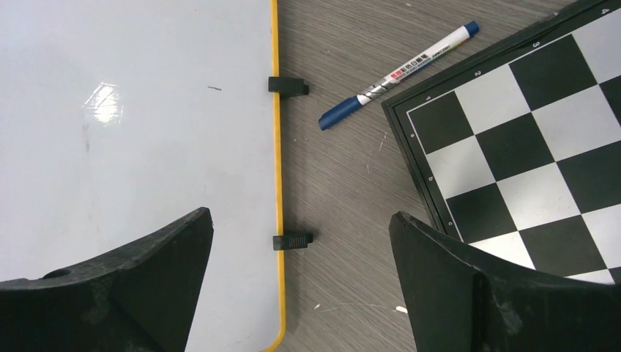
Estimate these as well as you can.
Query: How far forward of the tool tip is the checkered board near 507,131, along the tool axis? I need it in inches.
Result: Depth-wise, along the approach, the checkered board near 507,131 lies in front of the fingers by 3.1 inches.
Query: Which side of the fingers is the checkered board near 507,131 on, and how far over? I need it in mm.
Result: I need to move sideways to line up with the checkered board near 507,131, and the move is 139 millimetres to the right.
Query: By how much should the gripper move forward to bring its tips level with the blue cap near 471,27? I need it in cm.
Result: The blue cap near 471,27 lies ahead of the gripper tips, along the gripper axis, by 15.0 centimetres.
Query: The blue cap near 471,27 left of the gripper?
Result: No.
